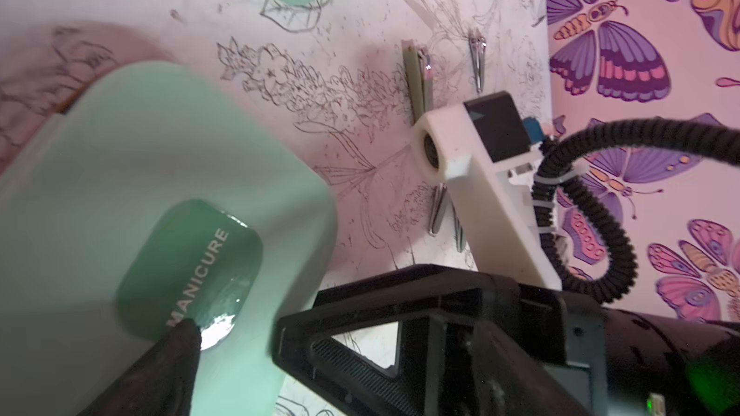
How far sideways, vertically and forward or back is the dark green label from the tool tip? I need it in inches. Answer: 1.9 left, 0.5 up and 0.6 forward
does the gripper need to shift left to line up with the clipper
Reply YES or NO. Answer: NO
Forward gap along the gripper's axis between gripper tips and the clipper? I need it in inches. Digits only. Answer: 6.5
